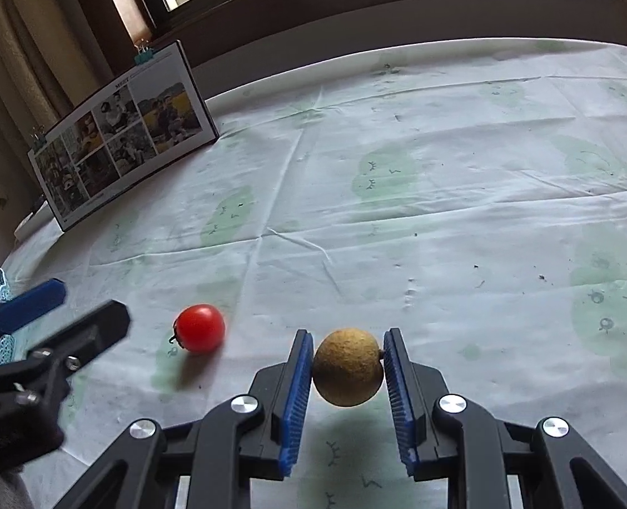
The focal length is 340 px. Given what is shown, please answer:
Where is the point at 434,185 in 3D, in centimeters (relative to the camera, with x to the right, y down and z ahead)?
(7.5, -4.4, 20.2)

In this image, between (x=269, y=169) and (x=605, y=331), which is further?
(x=269, y=169)

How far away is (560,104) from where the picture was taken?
0.713ft

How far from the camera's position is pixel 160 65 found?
1.132 feet

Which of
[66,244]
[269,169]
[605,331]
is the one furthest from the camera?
[66,244]

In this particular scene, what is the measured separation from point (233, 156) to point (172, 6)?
78.9cm

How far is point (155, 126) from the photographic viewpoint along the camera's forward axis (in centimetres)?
37.9

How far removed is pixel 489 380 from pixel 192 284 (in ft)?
0.614

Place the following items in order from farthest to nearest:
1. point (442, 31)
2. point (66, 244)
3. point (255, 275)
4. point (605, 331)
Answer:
point (442, 31) → point (66, 244) → point (255, 275) → point (605, 331)

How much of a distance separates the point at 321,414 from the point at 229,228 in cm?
15.9

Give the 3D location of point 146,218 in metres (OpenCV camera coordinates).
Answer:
(-0.172, -0.036, 0.320)

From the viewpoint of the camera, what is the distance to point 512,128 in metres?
0.215

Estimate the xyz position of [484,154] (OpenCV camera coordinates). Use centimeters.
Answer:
(11.6, -6.9, 20.6)

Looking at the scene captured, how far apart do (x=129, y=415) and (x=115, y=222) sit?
0.842ft

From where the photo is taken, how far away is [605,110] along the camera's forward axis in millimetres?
193

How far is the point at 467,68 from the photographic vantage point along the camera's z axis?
311 millimetres

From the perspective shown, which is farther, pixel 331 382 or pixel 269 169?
pixel 269 169

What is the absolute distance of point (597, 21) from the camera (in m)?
0.395

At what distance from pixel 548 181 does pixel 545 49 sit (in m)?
0.284

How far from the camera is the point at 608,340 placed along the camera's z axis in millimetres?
100

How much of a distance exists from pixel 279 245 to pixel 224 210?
8.1 centimetres

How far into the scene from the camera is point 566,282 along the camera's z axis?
0.126 m

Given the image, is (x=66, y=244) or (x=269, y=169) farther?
(x=66, y=244)
